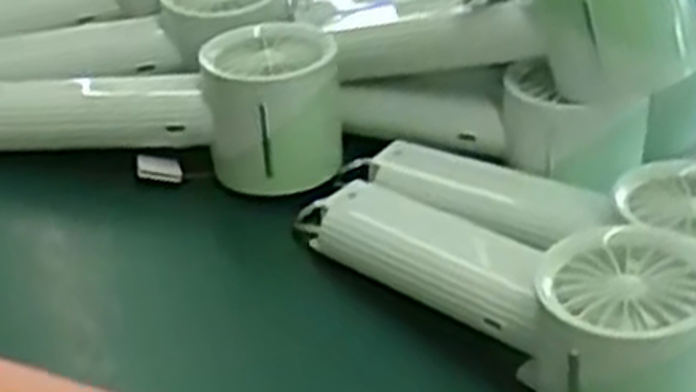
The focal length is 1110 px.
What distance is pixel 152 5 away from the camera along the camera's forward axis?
578 mm

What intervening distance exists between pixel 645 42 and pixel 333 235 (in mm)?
152

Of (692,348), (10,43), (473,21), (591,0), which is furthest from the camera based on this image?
(10,43)

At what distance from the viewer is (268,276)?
505 millimetres

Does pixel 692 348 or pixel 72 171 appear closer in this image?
pixel 692 348

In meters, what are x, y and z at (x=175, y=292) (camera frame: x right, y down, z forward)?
(-0.080, 0.045, 0.514)

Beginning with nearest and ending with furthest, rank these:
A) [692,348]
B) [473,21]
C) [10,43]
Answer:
1. [692,348]
2. [473,21]
3. [10,43]

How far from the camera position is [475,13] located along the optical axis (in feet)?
1.62

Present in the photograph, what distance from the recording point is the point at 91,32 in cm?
56.8

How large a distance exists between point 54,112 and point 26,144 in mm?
20

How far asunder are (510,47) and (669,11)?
76mm

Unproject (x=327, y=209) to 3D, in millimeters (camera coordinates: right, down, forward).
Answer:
(-9, 6, 480)

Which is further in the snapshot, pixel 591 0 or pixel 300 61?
pixel 300 61

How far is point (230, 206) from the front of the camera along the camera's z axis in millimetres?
511

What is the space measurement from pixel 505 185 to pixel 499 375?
8.3cm

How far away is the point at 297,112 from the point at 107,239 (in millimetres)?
107

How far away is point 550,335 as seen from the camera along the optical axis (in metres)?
0.39

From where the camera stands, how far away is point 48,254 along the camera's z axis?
0.51 meters

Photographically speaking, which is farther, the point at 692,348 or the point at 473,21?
the point at 473,21

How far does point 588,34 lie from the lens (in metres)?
0.47

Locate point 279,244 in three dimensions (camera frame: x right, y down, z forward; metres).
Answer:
(-0.031, 0.022, 0.498)

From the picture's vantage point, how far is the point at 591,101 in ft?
1.58

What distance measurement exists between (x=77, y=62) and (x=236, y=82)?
0.10 meters
